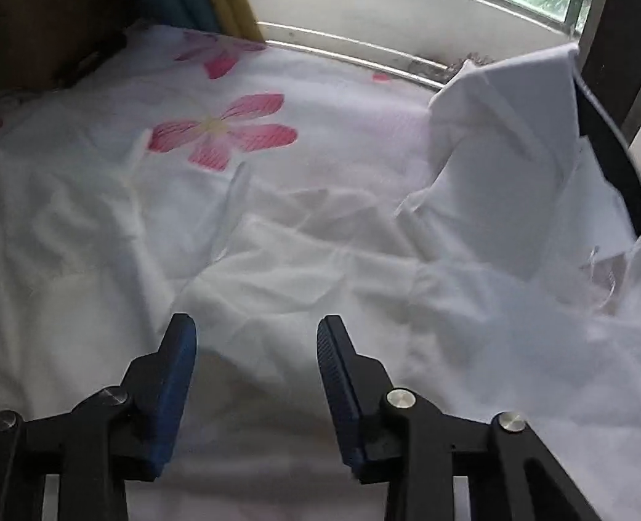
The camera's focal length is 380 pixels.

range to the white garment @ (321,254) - 186 millimeters
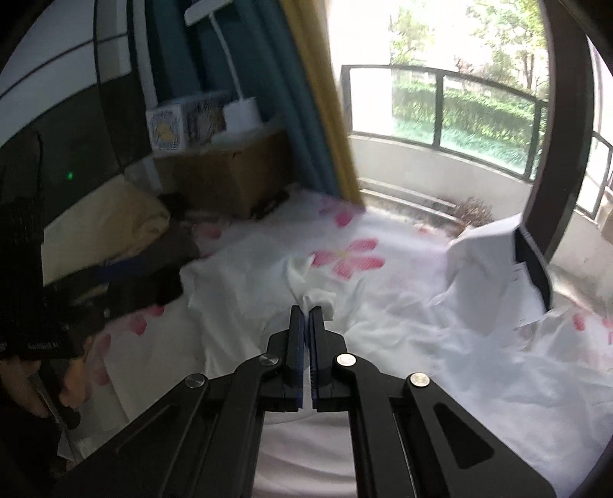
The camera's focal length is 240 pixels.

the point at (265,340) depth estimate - 223 millimeters
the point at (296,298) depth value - 262 millimeters
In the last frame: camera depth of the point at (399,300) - 247 millimeters
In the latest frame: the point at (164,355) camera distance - 211 millimeters
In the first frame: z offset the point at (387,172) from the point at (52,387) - 96 millimeters
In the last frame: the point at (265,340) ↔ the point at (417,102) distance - 1803 millimeters
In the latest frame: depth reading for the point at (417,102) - 1296 millimeters
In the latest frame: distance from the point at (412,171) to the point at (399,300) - 1633 millimeters
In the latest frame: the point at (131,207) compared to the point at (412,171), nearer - the point at (131,207)
